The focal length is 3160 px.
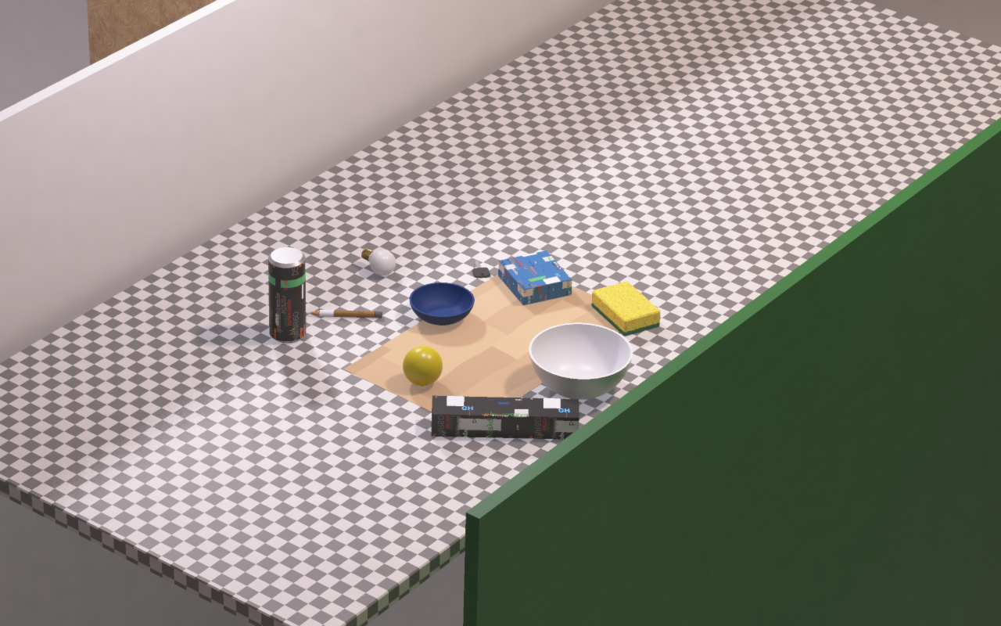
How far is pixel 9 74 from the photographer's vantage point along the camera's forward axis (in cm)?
718.7

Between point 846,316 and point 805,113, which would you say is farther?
point 805,113

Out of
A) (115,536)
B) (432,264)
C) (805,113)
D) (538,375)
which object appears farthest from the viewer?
(805,113)

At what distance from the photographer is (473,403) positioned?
14.312 ft

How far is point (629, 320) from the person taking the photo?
15.009 feet

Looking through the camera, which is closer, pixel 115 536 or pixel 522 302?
pixel 115 536

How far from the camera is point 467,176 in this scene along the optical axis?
16.319ft

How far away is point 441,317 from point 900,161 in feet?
2.982

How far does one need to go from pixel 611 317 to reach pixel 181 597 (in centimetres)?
95.6

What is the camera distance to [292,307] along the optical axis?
177.75 inches

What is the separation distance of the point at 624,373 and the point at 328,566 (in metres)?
0.564

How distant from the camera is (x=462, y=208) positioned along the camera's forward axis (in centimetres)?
488.9

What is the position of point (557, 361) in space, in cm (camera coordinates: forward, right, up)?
(449.7, 8.2, -6.9)

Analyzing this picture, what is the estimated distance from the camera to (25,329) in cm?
454.6

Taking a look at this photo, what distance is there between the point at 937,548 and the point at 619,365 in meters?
0.692

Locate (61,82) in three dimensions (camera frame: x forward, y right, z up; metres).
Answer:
(4.445, -0.619, 0.324)

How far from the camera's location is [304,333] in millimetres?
4557
